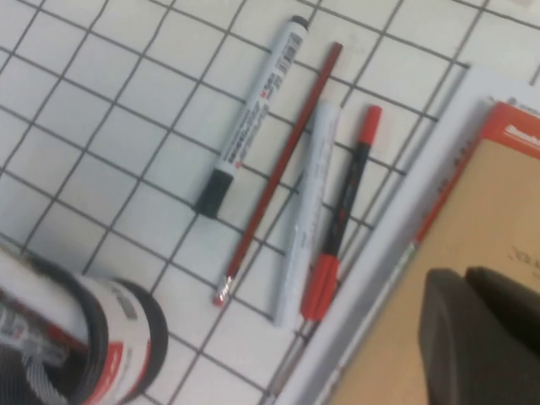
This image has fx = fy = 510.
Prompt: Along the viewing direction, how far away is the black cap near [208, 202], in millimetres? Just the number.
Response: 326

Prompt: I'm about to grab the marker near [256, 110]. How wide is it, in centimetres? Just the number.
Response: 1.6

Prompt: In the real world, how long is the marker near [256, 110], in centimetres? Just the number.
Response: 14.9

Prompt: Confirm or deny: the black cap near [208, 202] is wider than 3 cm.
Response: no

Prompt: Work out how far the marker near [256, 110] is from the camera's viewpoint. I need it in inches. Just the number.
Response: 13.4

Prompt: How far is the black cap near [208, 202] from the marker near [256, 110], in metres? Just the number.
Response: 0.071

